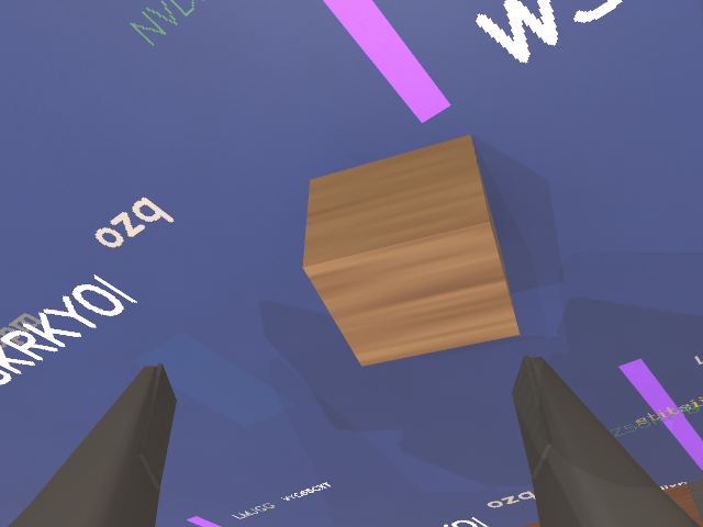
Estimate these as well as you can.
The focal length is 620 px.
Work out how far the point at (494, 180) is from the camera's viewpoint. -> 11.5 cm
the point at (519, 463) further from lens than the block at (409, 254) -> Yes
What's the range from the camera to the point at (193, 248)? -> 12.8 cm
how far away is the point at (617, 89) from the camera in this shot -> 10.1 cm
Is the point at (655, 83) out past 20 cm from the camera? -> No
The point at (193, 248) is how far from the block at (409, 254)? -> 5.2 cm
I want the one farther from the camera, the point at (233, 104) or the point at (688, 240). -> The point at (688, 240)
